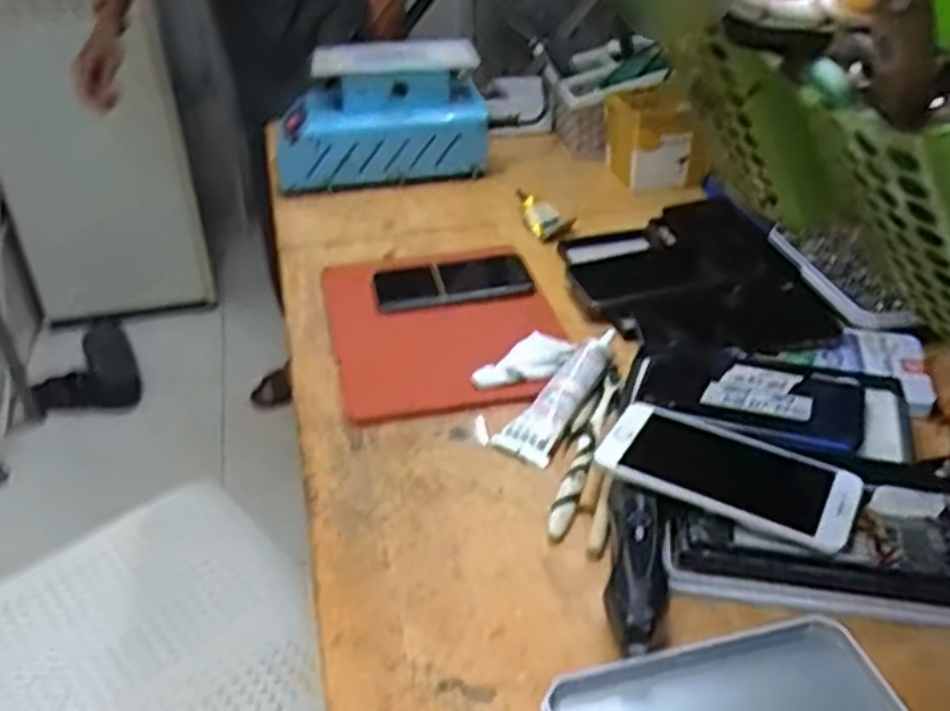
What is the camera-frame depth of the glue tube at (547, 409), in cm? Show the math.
Edges: (613, 329), (496, 449)
Physical span across the view ~ 12.7 cm
Span in pixels = sqrt((613 - 496)**2 + (449 - 329)**2) = 168 px
Focal length ~ 860 px
Distance from the camera = focal length * physical span / span in pixels = 860 * 12.7 / 168 = 65.0 cm
